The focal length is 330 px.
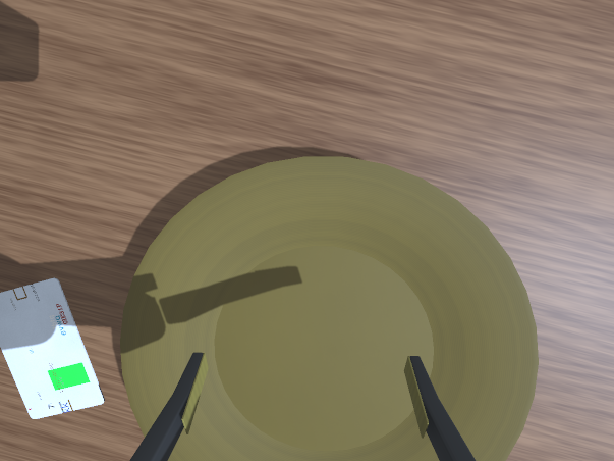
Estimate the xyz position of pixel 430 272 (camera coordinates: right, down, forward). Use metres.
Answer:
(0.066, 0.023, 0.177)

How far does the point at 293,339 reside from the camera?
19.4 cm

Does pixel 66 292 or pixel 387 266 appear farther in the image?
pixel 66 292

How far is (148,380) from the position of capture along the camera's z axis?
0.19m

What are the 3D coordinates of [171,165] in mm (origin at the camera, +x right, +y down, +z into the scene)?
(-77, -37, 188)

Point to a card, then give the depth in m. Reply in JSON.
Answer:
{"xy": [44, 349], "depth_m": 0.210}

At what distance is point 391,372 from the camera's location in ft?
0.63

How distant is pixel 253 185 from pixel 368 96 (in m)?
0.08

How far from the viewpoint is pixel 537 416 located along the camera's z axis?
0.19 m

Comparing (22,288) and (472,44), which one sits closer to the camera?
(472,44)

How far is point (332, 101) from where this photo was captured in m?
0.18

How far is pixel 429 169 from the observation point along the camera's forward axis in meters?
0.18

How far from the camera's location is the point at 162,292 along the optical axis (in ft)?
0.60

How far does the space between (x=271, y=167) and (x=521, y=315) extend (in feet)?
0.48

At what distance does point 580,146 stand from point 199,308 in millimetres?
223

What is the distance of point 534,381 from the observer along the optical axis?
171mm

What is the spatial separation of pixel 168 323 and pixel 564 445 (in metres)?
0.24

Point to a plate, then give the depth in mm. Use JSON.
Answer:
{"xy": [329, 323], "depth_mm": 191}
